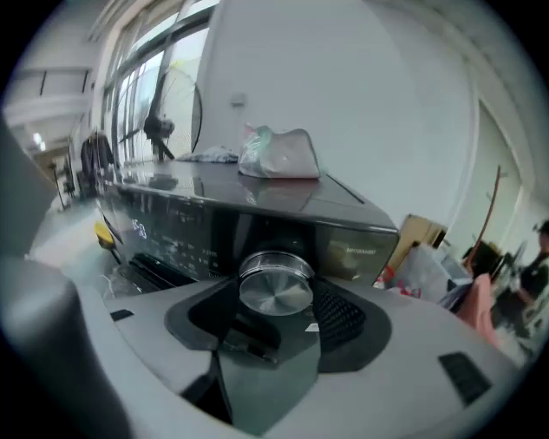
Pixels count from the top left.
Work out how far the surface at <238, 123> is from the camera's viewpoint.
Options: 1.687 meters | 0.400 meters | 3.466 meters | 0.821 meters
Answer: 0.821 meters
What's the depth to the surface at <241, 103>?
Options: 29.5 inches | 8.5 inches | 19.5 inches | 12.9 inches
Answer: 29.5 inches
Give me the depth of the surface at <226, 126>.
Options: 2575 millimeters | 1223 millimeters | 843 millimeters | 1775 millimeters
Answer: 843 millimeters
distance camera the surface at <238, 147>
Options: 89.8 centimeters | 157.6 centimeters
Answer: 89.8 centimeters
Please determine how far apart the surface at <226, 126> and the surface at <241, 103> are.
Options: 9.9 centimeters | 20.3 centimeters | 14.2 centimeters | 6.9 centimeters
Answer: 20.3 centimeters
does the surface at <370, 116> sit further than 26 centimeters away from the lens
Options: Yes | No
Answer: Yes
